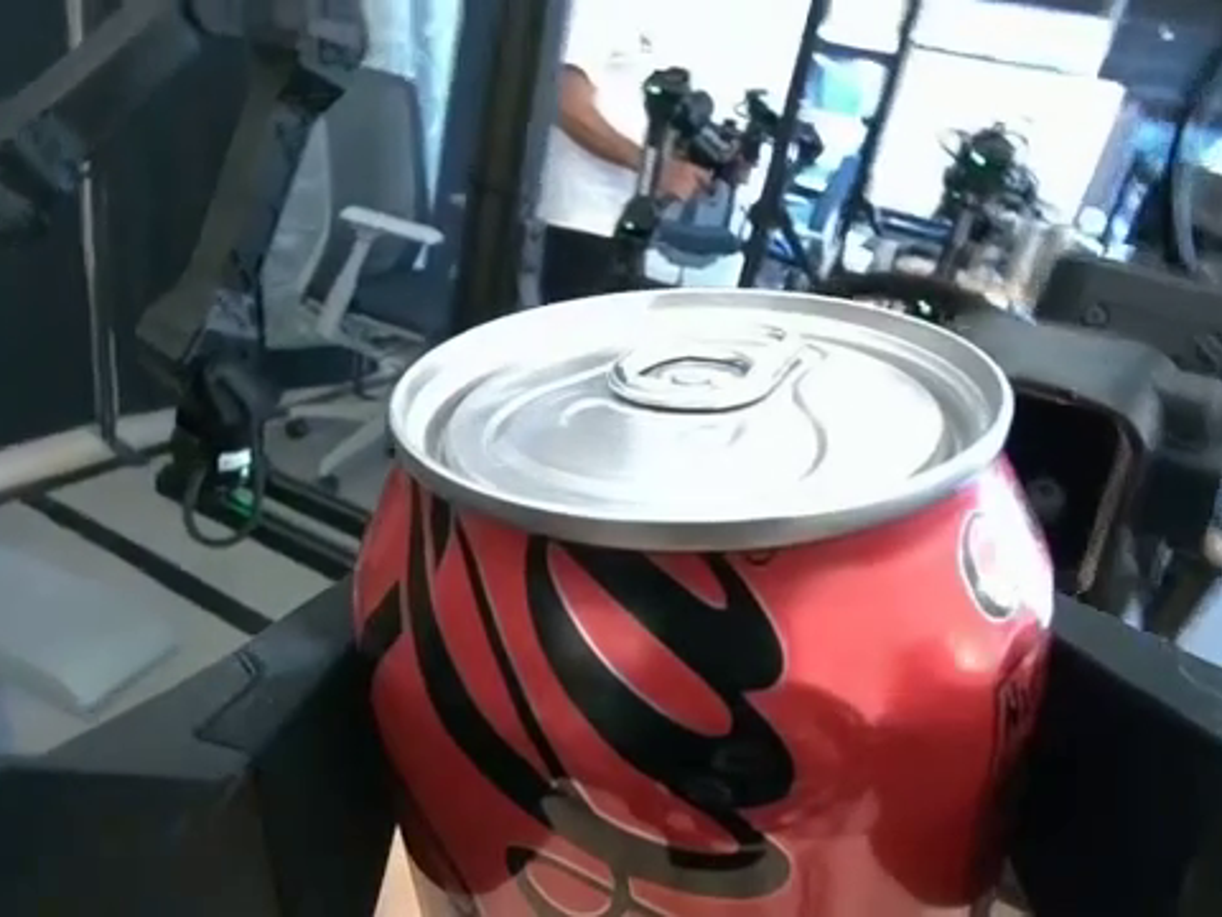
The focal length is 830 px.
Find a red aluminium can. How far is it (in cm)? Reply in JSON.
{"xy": [706, 576], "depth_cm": 6.1}
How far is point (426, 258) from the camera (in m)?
2.593
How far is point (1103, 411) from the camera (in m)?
0.146
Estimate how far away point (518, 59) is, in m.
0.450
